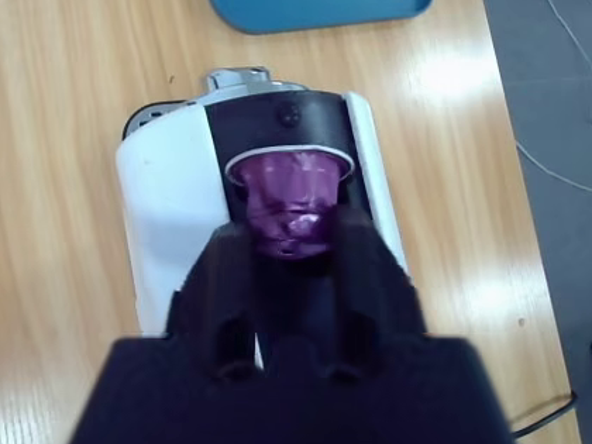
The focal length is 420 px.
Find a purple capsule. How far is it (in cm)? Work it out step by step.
Location: (286, 203)
Endpoints: (289, 151), (289, 260)
Apparent span = 260 - 151 = 109 px
Actual span: about 3.0 cm
Distance from the camera = focal length * actual span / apparent span = 420 * 3.0 / 109 = 11.6 cm
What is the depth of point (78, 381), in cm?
29.6
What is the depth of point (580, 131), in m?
1.695
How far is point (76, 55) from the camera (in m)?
0.315
